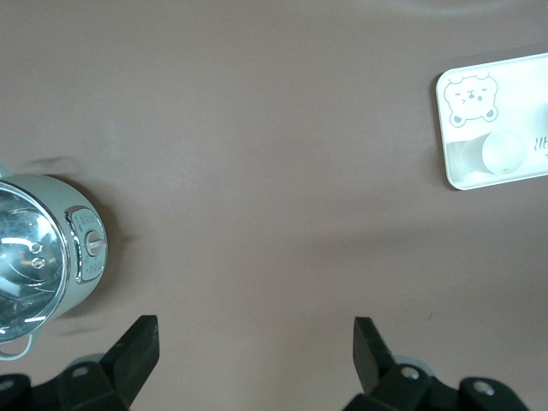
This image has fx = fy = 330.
| point (466, 188) distance from lens | 0.62 meters |
| point (69, 329) compared to point (125, 386), nearer | point (125, 386) |
| point (313, 27) z-depth | 0.59 meters |
| range point (125, 386) to point (69, 329) | 0.62 meters |
